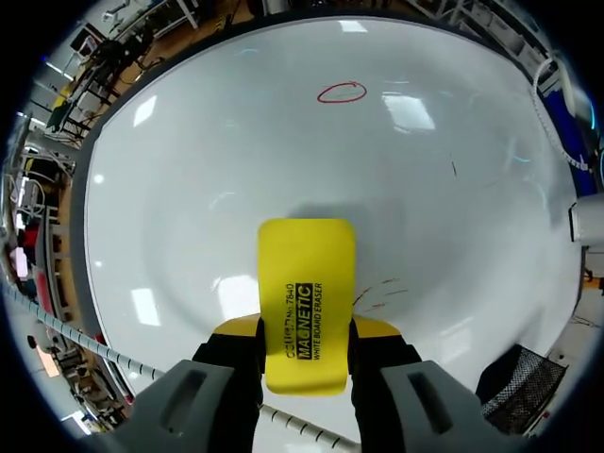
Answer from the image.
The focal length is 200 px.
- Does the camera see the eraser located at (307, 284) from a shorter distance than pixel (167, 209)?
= Yep
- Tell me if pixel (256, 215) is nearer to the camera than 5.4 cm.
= Nope
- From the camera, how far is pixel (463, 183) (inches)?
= 4.6
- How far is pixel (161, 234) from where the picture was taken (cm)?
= 13.5
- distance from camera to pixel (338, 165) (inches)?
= 5.0
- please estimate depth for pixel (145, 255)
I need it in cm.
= 13.6
